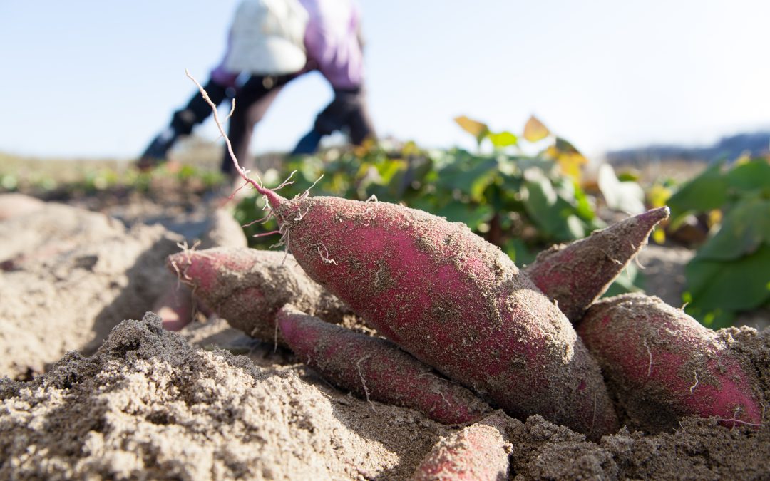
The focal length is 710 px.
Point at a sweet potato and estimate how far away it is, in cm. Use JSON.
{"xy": [448, 305], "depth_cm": 31.7}
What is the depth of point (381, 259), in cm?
32.2
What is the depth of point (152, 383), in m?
0.289
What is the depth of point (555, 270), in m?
0.350
